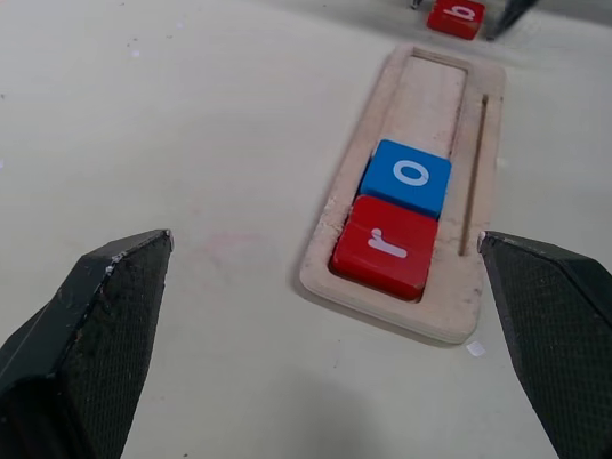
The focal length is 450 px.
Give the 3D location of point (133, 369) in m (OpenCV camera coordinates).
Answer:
(-0.031, 0.025, 0.079)

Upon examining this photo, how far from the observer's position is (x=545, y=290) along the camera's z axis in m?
0.081

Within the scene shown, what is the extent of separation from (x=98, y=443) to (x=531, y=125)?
0.228 metres

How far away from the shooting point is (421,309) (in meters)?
0.150

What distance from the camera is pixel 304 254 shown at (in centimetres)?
16.4

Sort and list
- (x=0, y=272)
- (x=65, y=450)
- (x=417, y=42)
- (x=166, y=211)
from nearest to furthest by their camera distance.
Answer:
1. (x=65, y=450)
2. (x=0, y=272)
3. (x=166, y=211)
4. (x=417, y=42)

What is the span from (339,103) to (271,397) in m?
0.144

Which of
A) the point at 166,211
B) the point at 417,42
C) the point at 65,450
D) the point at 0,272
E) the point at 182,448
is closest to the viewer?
the point at 65,450

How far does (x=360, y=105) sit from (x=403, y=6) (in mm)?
116

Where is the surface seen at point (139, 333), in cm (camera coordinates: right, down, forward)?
(-3.1, 1.9, 8.3)

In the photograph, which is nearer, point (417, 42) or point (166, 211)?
point (166, 211)

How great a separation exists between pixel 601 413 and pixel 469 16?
0.263 meters

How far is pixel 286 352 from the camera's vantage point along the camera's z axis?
14.0 cm

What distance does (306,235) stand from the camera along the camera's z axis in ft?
0.556

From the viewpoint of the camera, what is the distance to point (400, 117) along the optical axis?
0.703 feet

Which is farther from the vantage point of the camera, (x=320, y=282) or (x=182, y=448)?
(x=320, y=282)

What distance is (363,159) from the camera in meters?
0.193

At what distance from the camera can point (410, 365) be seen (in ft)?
0.470

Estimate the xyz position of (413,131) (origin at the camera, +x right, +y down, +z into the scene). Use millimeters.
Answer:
(50, -45, 208)

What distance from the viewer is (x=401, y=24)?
0.275 meters

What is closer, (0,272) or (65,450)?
(65,450)

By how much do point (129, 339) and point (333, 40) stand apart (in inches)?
8.78
